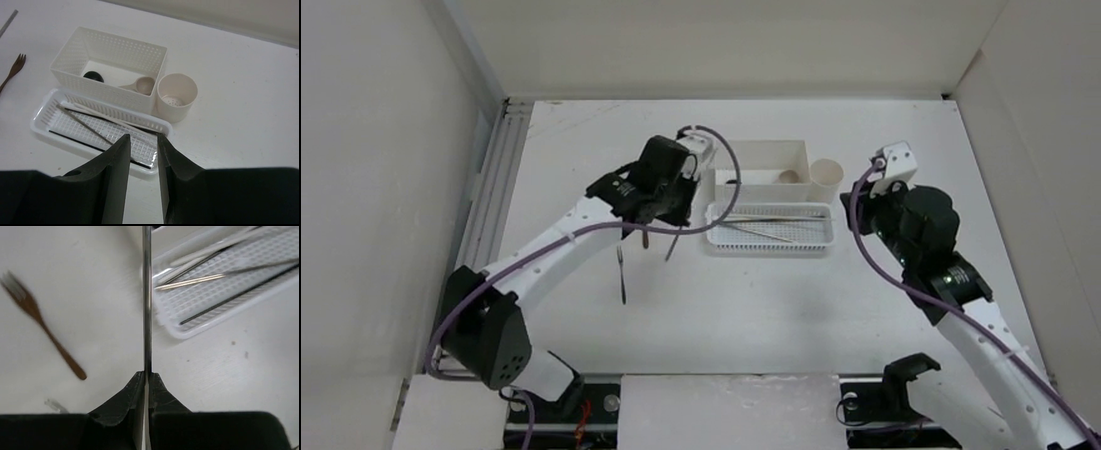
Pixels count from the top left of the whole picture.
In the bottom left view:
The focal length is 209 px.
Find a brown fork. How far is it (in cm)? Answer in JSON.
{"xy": [31, 307], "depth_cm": 27.3}
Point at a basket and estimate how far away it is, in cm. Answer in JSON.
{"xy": [177, 332], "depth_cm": 25.3}
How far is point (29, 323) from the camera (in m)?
0.277
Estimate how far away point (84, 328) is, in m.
0.283
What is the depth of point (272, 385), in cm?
31.8
